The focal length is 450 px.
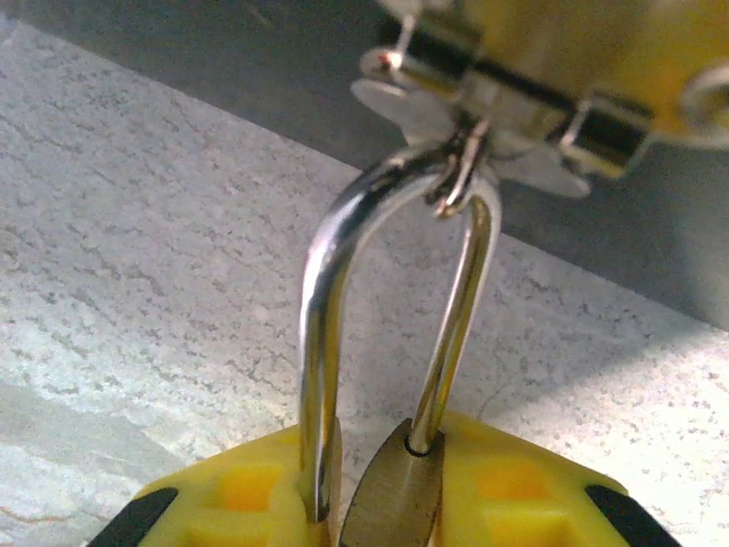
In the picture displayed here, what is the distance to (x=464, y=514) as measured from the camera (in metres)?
0.060

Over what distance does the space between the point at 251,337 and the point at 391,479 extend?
0.041 m

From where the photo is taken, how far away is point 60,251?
9.6cm

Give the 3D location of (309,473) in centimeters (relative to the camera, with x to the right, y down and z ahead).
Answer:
(-0.9, 3.0, 6.6)

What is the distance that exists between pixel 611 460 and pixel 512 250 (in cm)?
5.2

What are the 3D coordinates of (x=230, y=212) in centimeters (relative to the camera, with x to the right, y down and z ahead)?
(-3.0, -1.3, 9.6)

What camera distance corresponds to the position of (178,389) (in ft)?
0.320

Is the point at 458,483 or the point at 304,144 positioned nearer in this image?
the point at 458,483

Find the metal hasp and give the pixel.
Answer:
(478, 125)

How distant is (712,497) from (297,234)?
0.109m

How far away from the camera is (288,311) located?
0.319 ft

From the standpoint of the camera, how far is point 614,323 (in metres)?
0.098

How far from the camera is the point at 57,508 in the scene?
98mm

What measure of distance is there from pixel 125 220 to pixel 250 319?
0.113ft

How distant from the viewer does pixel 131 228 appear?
0.096m

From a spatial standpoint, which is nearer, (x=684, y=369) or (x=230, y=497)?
(x=230, y=497)

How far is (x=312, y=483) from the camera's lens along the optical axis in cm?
6.7
